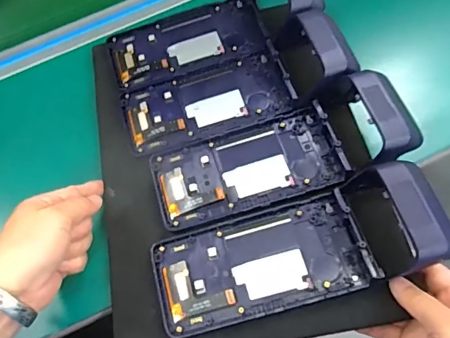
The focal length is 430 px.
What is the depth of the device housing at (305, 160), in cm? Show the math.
Edge pixels: (164, 213), (405, 106)
Physical size ≈ 23.5 cm
Size in pixels = √((405 − 164)² + (213 − 106)²) = 264 px
Depth = focal length × physical size / size in pixels = 430 × 23.5 / 264 = 38.3 cm
